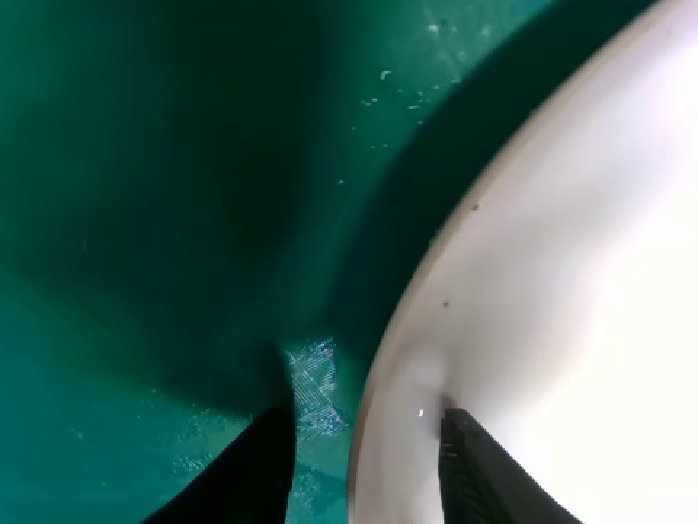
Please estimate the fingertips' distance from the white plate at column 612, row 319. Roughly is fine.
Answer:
About 6 cm.
